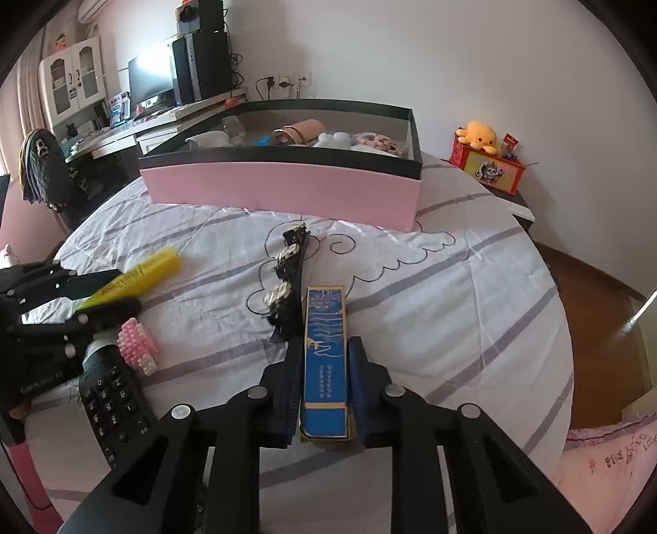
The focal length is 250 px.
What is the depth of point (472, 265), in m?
0.16
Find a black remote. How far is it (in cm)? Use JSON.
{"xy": [124, 406], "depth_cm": 8.5}
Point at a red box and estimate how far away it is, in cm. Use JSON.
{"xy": [493, 171], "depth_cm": 84.5}
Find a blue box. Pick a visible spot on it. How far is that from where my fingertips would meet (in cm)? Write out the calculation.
Where the fingertips would meet: at (325, 351), depth ≈ 12.9 cm
Blue box: at (325, 412), depth ≈ 8.8 cm
Ahead = object depth − fingertip depth = 8.8 − 12.9 = -4.1 cm
Right of the fingertips ≈ -0.1 cm
Down from the fingertips ≈ 1.4 cm
Distance = √(ahead² + right² + down²) = √((-4.1)² + (-0.1)² + 1.4²) = 4.3 cm
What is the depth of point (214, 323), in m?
0.14
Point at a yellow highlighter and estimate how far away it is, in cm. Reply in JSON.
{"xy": [158, 265], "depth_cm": 15.4}
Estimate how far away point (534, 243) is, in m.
1.18
